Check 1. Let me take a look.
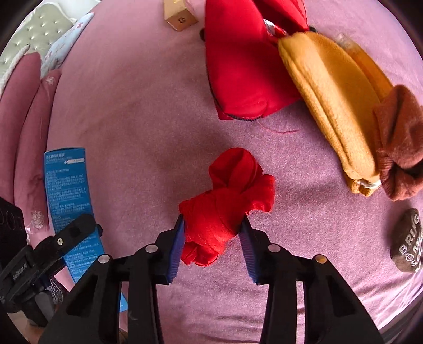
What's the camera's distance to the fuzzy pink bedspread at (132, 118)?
16.6 centimetres
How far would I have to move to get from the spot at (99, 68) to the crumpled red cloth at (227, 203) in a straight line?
34.3 centimetres
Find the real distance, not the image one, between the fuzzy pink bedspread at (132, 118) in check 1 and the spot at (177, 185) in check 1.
10.0 centimetres
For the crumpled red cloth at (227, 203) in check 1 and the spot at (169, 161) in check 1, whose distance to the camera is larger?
the spot at (169, 161) in check 1
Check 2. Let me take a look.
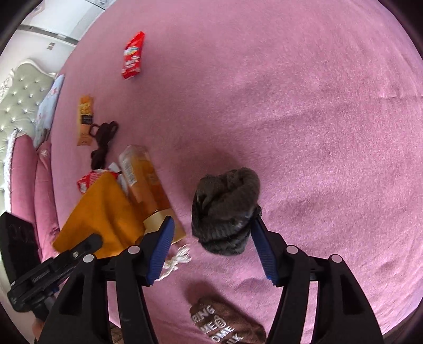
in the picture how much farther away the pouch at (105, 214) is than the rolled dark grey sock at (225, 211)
4.5 centimetres
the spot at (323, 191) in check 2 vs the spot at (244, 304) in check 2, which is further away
the spot at (244, 304) in check 2
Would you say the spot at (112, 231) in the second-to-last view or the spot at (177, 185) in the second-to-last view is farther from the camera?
the spot at (112, 231) in the second-to-last view
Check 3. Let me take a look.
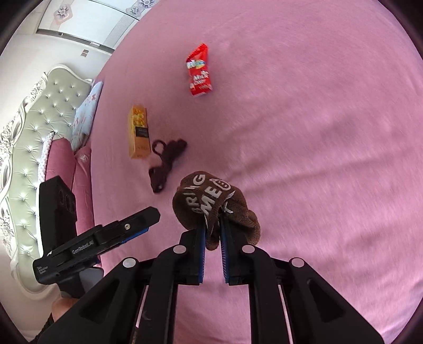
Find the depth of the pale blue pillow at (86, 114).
78.0 centimetres
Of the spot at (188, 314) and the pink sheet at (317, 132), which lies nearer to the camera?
the pink sheet at (317, 132)
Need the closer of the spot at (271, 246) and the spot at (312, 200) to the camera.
the spot at (312, 200)
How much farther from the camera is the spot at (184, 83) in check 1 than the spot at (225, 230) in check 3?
5.5 centimetres
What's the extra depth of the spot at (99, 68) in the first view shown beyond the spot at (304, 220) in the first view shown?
10.1 centimetres
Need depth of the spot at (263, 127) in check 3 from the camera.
16.8 centimetres
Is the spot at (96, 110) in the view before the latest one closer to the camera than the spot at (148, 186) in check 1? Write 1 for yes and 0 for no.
0
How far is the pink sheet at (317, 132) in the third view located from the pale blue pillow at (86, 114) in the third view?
119.7 centimetres
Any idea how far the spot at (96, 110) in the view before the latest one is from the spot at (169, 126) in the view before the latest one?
23.4 centimetres
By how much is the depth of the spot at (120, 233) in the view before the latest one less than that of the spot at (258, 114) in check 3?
2.4 centimetres
